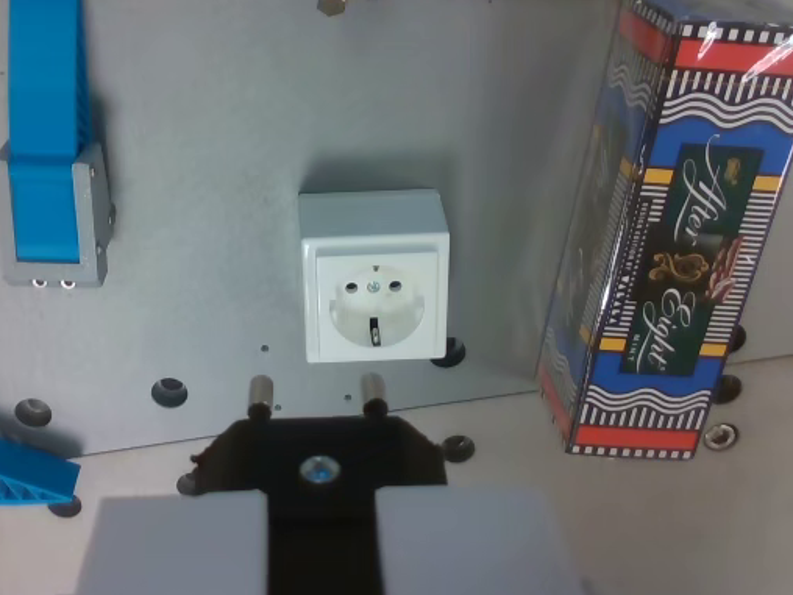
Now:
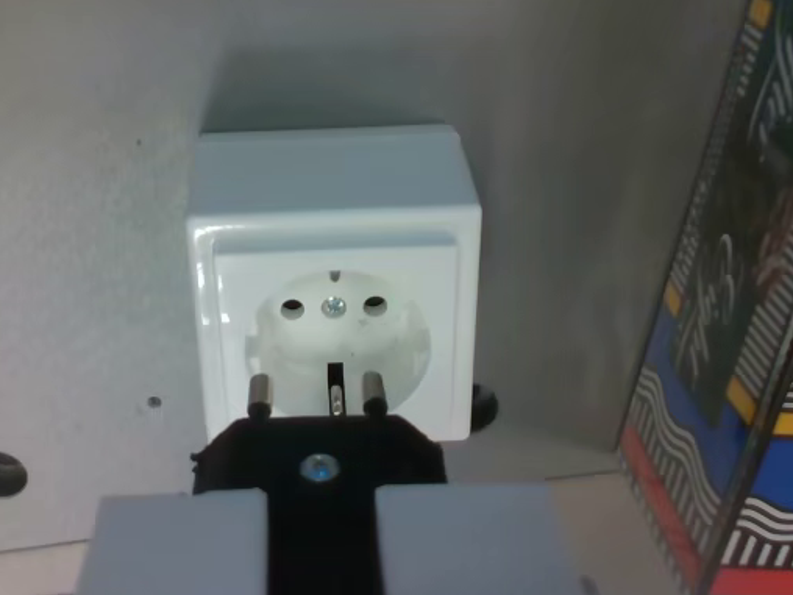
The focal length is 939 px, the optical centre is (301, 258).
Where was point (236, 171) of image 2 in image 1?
[322, 215]
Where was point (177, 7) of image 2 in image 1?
[290, 129]
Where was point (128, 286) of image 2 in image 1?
[254, 279]
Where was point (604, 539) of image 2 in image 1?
[532, 436]
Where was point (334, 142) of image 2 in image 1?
[373, 200]
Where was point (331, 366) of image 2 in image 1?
[372, 319]
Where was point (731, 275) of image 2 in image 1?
[581, 269]
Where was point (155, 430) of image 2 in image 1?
[264, 365]
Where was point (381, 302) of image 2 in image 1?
[398, 284]
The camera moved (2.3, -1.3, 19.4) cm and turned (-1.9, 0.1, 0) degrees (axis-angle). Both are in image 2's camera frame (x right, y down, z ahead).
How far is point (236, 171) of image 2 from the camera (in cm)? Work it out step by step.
Same point in image 1: (322, 215)
Lens distortion: small
Without the rotation = (322, 215) rotated by (1.9, -0.1, 0) degrees = (320, 184)
Parallax in x = 320 - 236 = 84 px
Pixels from centre = 320 - 301 = 19 px
Depth = (focal length × move right - pixels from centre × move ahead) / parallax = (939 × 2.3 - 19 × 19.4) / 84 = (2159.7 - 368.6) / 84 = 1791.1 / 84 = 21.3 cm
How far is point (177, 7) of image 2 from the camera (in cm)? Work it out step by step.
Same point in image 1: (290, 129)
Lens distortion: small
Without the rotation = (290, 129) rotated by (1.9, -0.1, 0) degrees = (288, 97)
Parallax in x = 288 - 177 = 111 px
Pixels from centre = 288 - 301 = -13 px
Depth = (focal length × move right - pixels from centre × move ahead) / parallax = (939 × 2.3 - (-13) × 19.4) / 111 = (2159.7 - (-252.2)) / 111 = 2411.9 / 111 = 21.7 cm
